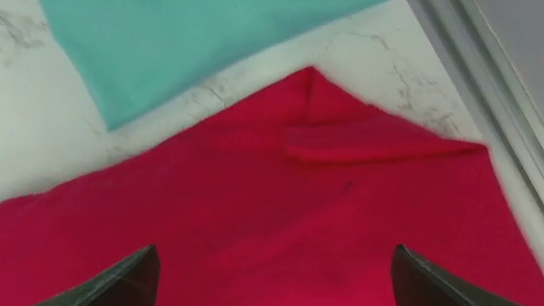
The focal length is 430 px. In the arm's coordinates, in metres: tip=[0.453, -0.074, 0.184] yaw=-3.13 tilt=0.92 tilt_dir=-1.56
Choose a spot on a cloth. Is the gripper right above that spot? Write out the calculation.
Cloth: pixel (152, 10)
Going straight down, the gripper lands at: (277, 240)
Gap right in the picture ≈ -0.082 m
Gap up in the picture ≈ 0.155 m
Picture right, in the arm's axes = (cos(yaw), sin(yaw)) = (cos(-3.13), sin(-3.13)) = (-1.000, -0.012)
Picture up, in the arm's axes = (-sin(yaw), cos(yaw)) = (0.012, -1.000)
Move = gap right * picture right + gap up * picture up = -0.082 * (-1.000, -0.012) + 0.155 * (0.012, -1.000) = (0.084, -0.154) m
New position = tip + move = (0.453, -0.074) + (0.084, -0.154) = (0.537, -0.228) m
Distance to move = sqrt(0.084^2 + (-0.154)^2) = 0.175 m
Lined up (within 0.02 m)? 0.175 >= 0.02, so no
